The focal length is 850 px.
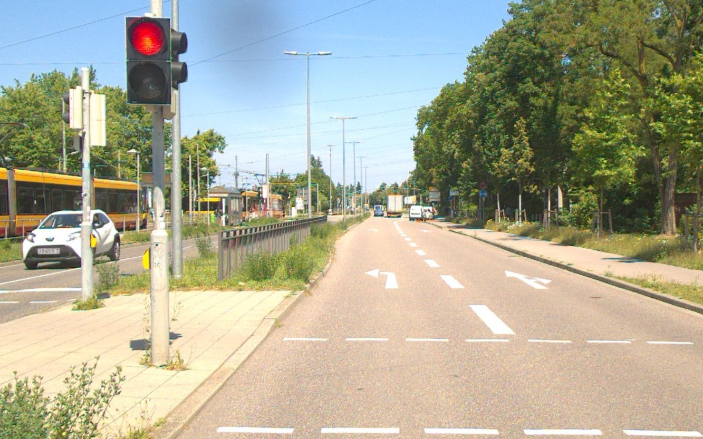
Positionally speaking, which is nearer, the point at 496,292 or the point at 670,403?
the point at 670,403

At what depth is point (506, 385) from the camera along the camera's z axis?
727 centimetres

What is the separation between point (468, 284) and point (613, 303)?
4.04 meters

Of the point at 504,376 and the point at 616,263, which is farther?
the point at 616,263

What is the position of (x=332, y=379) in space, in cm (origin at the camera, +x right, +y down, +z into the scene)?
(-16, 135, 758)

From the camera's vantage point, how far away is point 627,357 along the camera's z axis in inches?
344

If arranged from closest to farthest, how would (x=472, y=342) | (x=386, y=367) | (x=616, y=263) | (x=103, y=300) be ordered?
(x=386, y=367) → (x=472, y=342) → (x=103, y=300) → (x=616, y=263)

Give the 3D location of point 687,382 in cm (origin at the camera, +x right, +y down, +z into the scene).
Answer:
(298, 138, 741)

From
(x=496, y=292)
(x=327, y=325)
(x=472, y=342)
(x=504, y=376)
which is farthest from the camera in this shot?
(x=496, y=292)

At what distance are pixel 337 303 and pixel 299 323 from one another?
2364 mm

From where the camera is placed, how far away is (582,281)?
58.4 ft

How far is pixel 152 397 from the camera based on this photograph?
660cm

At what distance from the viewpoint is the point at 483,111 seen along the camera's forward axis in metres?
62.8

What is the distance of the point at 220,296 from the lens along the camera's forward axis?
13575 millimetres

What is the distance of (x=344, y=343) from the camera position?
9.62m

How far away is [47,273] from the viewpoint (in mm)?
21724

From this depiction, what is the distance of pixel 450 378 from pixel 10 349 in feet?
14.6

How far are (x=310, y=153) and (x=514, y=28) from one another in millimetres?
26671

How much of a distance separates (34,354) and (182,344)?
1447mm

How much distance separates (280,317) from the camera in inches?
435

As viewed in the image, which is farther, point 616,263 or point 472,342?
point 616,263

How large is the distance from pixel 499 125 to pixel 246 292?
151ft

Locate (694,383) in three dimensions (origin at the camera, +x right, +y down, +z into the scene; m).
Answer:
(3.02, 1.38, 7.37)
